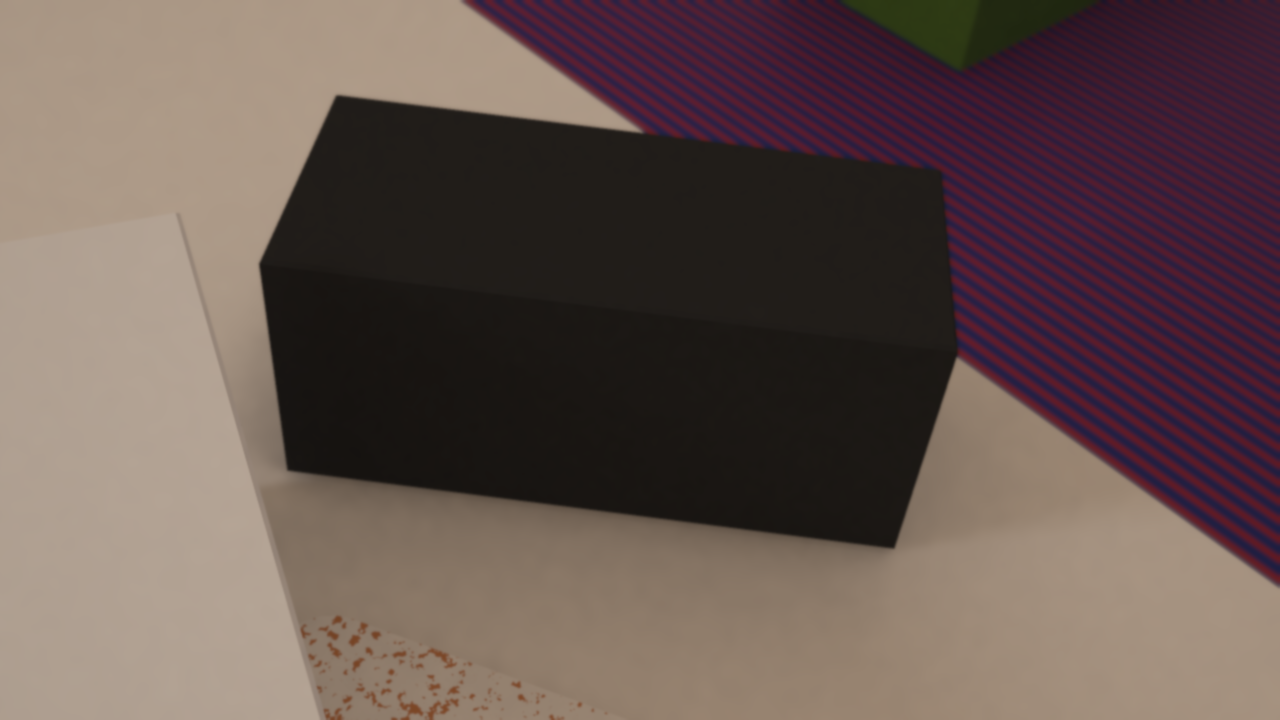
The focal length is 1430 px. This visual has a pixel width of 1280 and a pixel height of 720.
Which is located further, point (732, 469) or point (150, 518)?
point (732, 469)

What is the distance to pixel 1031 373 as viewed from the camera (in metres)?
1.319

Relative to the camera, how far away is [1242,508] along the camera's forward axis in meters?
1.219

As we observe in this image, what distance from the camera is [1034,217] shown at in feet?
4.896

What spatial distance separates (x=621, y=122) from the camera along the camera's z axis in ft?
1.382

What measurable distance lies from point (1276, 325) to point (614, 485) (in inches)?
49.62

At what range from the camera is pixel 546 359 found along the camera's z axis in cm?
28.3

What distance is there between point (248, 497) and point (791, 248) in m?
0.125

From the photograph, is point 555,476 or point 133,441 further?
point 555,476

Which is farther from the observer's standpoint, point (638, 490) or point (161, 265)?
point (638, 490)

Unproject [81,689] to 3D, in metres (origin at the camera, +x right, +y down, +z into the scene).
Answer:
(-0.072, 0.043, 0.185)

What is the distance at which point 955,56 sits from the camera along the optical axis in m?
1.676

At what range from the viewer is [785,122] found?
158.1cm

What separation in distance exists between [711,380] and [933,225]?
2.31 inches

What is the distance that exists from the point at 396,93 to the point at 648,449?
0.175 meters

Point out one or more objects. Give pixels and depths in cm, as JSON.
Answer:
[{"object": "box", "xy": [611, 320], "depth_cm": 27.4}]

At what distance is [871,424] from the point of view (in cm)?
28.6

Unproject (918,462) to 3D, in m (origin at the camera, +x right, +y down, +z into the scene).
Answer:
(0.057, 0.021, 0.292)
